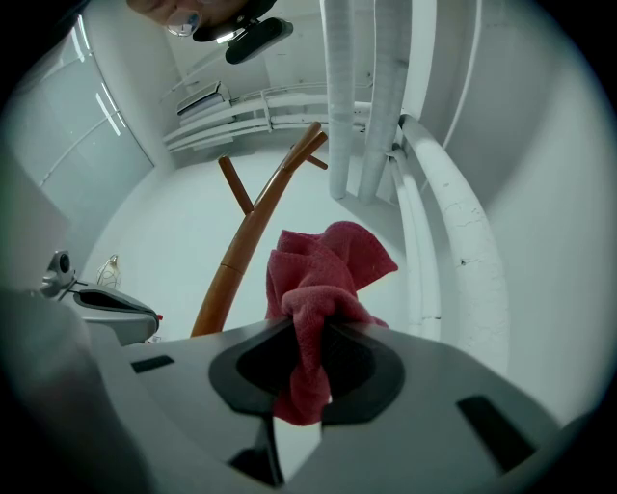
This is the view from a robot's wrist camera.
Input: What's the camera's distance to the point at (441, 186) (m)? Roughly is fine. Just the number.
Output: 0.24
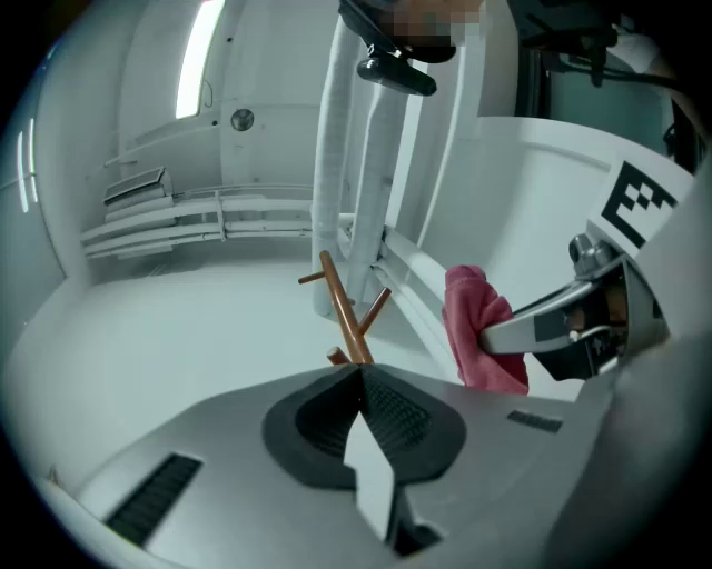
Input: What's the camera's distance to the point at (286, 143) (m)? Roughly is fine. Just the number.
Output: 1.19
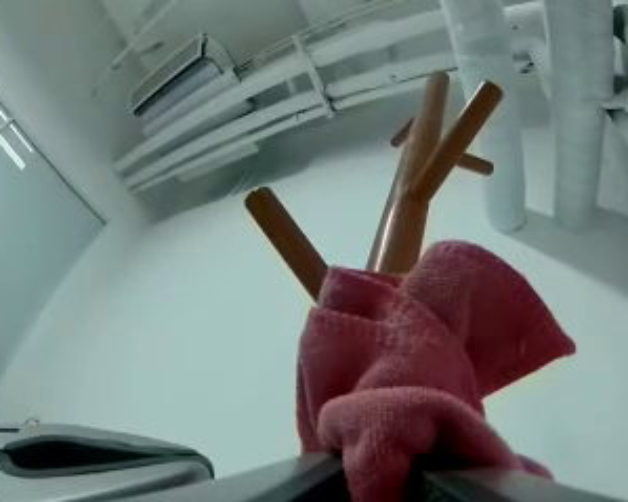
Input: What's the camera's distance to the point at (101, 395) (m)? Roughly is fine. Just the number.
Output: 1.18
